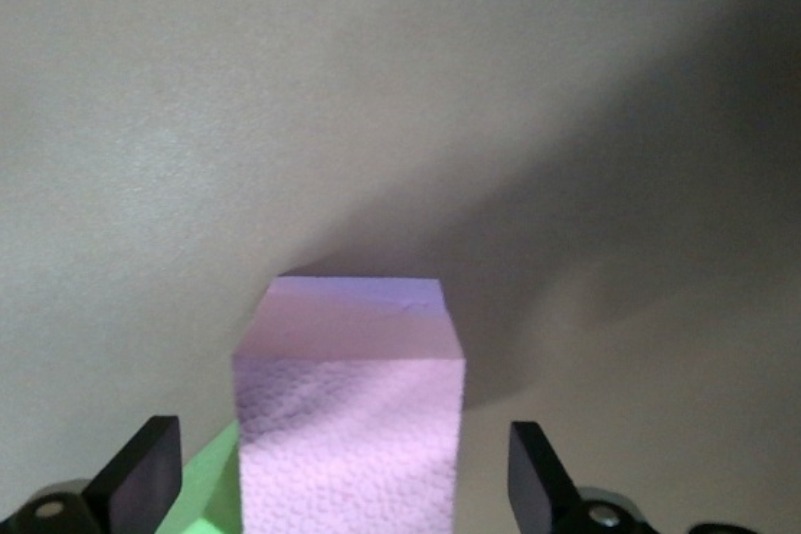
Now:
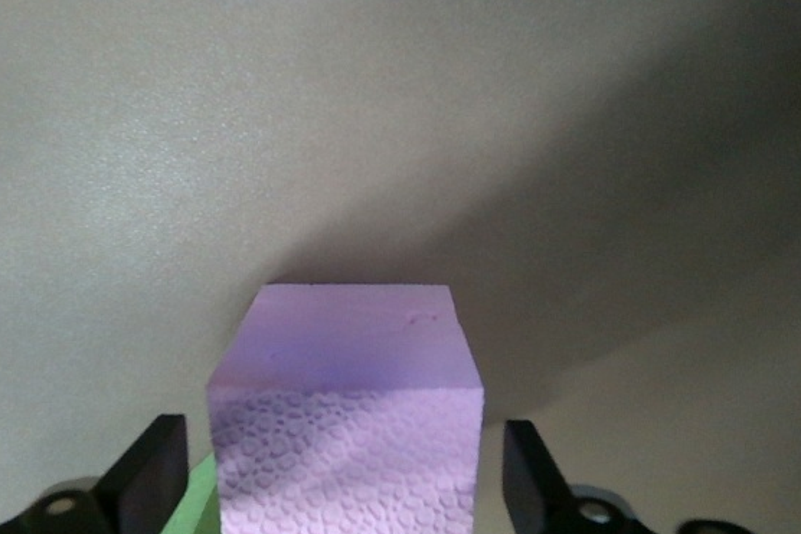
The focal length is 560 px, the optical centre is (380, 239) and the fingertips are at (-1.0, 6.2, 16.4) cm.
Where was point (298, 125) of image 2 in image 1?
[309, 135]
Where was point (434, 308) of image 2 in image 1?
[425, 298]
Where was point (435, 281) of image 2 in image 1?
[427, 275]
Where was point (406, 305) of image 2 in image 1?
[402, 295]
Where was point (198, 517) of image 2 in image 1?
[218, 474]
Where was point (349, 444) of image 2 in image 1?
[351, 406]
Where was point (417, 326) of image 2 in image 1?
[410, 311]
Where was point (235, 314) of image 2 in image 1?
[249, 303]
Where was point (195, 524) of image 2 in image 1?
[216, 481]
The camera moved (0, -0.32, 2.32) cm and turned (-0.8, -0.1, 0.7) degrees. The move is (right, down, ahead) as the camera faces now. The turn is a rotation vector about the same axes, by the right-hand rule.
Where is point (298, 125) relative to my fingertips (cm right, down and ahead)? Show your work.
Same point in image 1: (309, 135)
Lens distortion: small, but the point shifts too little to triangulate reliably
Estimated depth ≈ 16.6 cm
Right of the camera = (x − centre x) × depth ÷ focal length = (298 − 380) × 16.6 ÷ 560 = -2.4 cm
Down from the camera = (y − centre y) × depth ÷ focal length = (125 − 239) × 16.6 ÷ 560 = -3.4 cm
Offset = (right, down, depth) − fingertips = (-2.4, -3.4, 16.6) − (-1.0, 6.2, 16.4) = (-1.4, -9.6, 0.2) cm
Would the fingertips close on that exact spot? no
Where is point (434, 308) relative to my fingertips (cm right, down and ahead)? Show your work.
Same point in image 1: (425, 298)
Lens distortion: small
With the camera's turn undone = (425, 298) rotated by (0.8, 0.1, -0.7) degrees = (427, 290)
Disparity in y = 290 − 308 = -18 px
Pixels from centre = 290 − 239 = 51 px
Depth = (focal length × move down − pixels from centre × move ahead) ÷ disparity = (560 × (-0.32) − 51 × 2.32) ÷ (-18) = (-179.2 − 118.32) ÷ (-18) = -297.52 ÷ (-18) = 16.5 cm
Right of the camera = (x − centre x) × depth ÷ focal length = (434 − 380) × 16.5 ÷ 560 = 1.6 cm
Down from the camera = (y − centre y) × depth ÷ focal length = (308 − 239) × 16.5 ÷ 560 = 2.0 cm
Offset = (right, down, depth) − fingertips = (1.6, 2.0, 16.5) − (-1.0, 6.2, 16.4) = (2.6, -4.2, 0.1) cm
Would the fingertips close on that exact spot? no
